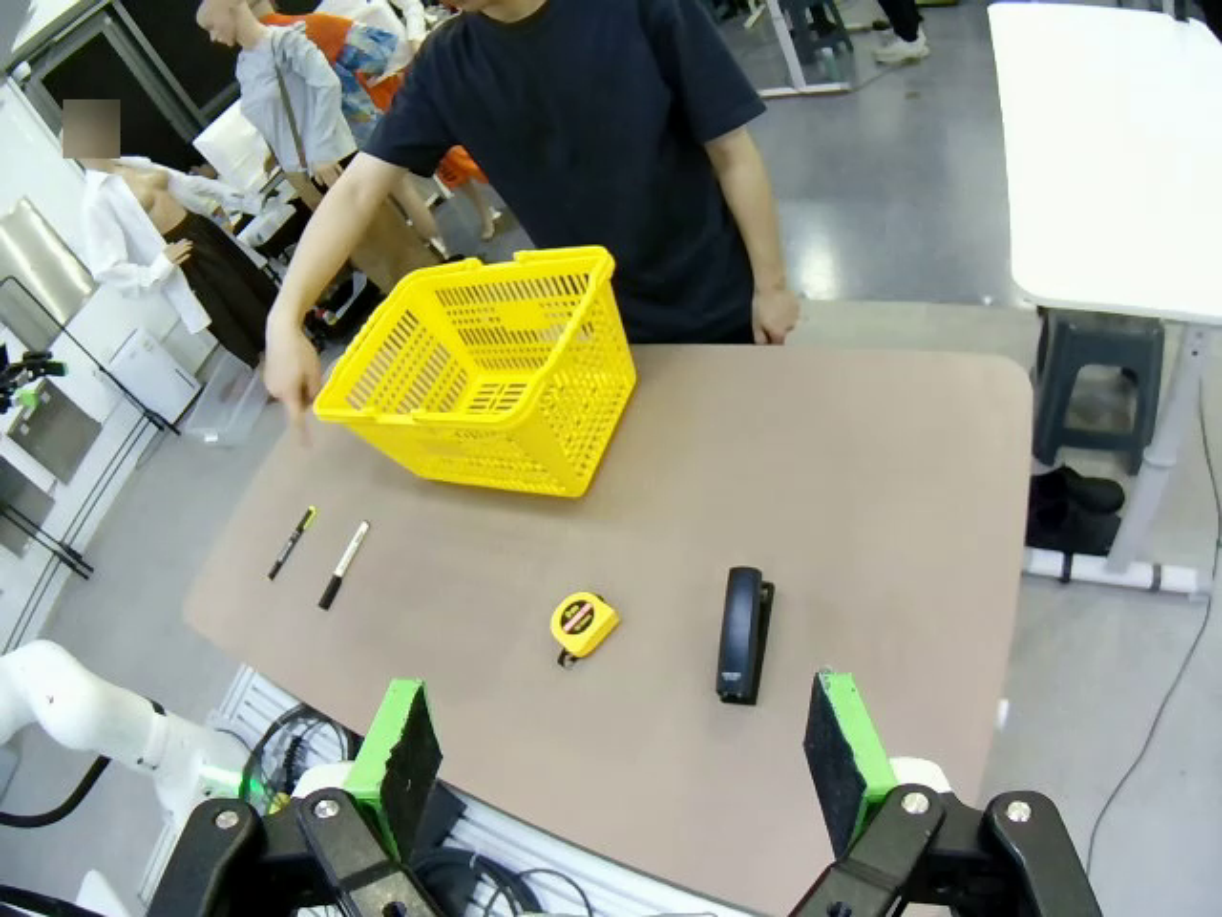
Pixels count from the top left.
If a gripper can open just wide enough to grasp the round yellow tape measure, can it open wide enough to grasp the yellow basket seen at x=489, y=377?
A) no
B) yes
A
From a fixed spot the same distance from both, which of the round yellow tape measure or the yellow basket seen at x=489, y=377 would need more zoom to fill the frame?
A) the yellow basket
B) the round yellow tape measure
B
